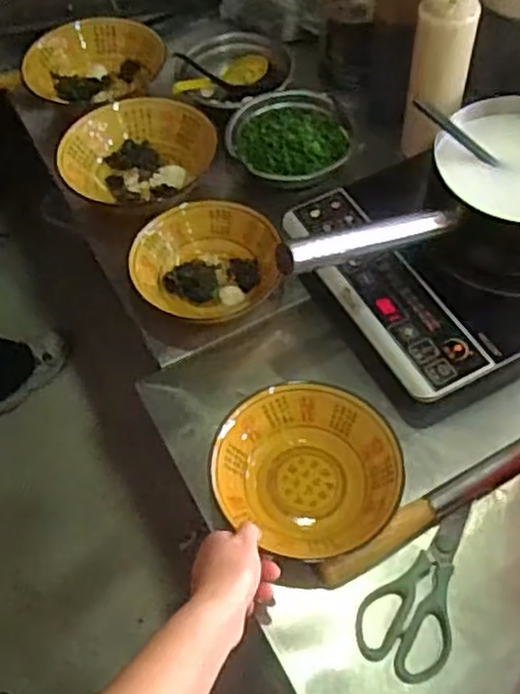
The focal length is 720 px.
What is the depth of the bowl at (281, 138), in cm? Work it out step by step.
Endpoints: (224, 138), (353, 138)
True size ≈ 16.2 cm
Apparent size = 353 − 224 = 129 px
Depth = focal length × true size ÷ apparent size = 720 × 16.2 ÷ 129 = 90.4 cm
